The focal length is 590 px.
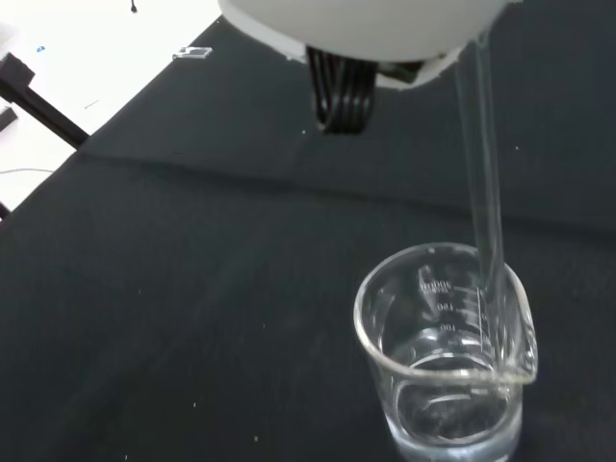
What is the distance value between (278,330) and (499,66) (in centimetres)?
31.5

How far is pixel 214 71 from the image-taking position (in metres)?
0.628

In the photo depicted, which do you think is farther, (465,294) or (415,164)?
(415,164)

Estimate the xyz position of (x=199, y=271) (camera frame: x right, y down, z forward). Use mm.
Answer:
(-80, 29, 421)

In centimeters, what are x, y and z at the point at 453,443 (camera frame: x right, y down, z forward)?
(6.2, 9.2, 25.7)

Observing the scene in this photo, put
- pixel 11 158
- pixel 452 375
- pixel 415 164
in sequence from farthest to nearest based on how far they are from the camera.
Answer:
pixel 11 158 → pixel 415 164 → pixel 452 375

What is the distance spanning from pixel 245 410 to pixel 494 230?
7.62 inches

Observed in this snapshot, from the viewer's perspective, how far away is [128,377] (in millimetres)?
370

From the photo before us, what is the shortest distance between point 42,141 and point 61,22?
108.5cm

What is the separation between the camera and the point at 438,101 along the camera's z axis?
19.78 inches

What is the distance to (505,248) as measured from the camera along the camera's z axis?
0.376m

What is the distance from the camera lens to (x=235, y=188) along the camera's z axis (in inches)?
18.93

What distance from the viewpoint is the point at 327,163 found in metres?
0.477

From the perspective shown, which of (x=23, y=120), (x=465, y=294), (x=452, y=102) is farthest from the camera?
(x=23, y=120)

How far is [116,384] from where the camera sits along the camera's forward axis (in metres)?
0.368

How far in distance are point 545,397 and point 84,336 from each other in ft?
0.956

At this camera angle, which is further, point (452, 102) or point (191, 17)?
point (191, 17)

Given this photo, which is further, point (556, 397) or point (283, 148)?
point (283, 148)

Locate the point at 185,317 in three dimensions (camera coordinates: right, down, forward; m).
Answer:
(-0.084, 0.057, 0.395)

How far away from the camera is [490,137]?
0.455m

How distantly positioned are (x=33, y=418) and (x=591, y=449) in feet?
1.032

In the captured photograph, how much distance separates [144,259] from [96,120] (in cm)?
189.8

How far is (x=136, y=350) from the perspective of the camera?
38.3 cm
